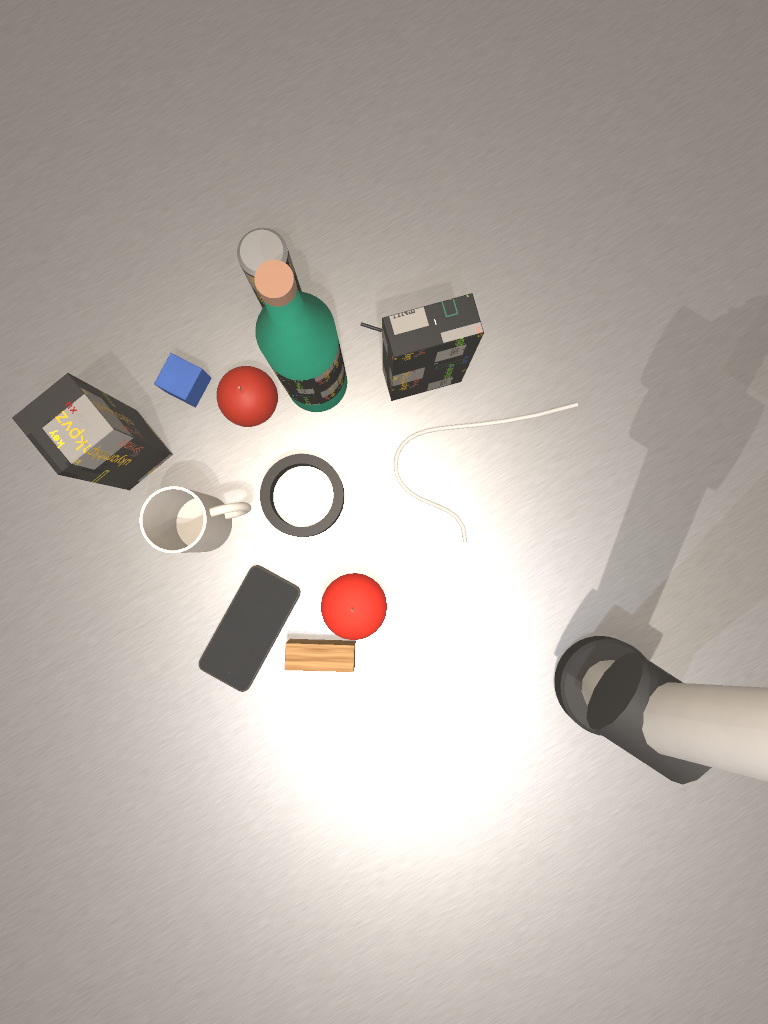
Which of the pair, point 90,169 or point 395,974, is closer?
point 395,974

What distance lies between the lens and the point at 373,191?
791 millimetres

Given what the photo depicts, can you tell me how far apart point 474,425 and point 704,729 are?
1.382 ft

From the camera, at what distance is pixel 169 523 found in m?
0.741

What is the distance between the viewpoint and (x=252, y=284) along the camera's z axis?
0.684 meters

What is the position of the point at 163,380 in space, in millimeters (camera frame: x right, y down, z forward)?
(-259, -154, 736)

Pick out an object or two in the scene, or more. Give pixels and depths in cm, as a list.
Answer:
- block (183,380): 73.6 cm
- bottle (299,340): 55.6 cm

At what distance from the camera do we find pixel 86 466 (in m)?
0.630

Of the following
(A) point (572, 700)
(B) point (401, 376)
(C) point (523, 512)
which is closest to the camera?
(B) point (401, 376)

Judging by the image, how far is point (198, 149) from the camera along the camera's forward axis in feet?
2.605

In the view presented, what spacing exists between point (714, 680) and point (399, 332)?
561 millimetres

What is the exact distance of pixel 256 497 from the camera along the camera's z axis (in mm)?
770

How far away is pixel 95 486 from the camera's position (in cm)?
77.1

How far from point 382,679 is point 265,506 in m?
0.252

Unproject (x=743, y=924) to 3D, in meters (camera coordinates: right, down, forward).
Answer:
(0.426, 0.489, 0.743)

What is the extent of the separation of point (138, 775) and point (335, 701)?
25.2 centimetres

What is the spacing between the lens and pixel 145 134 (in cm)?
79.5

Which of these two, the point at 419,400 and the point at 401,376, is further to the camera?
the point at 419,400
